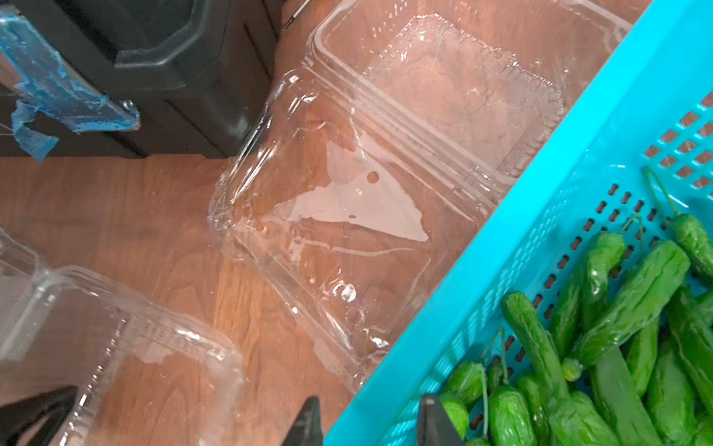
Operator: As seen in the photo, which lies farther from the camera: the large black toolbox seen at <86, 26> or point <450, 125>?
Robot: point <450, 125>
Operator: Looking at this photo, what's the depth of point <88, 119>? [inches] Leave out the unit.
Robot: 8.0
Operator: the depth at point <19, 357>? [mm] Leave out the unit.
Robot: 244
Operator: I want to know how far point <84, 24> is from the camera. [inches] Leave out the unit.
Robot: 6.0
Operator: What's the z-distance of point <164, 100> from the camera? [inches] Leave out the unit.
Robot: 7.8
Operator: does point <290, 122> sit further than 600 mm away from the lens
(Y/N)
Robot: N
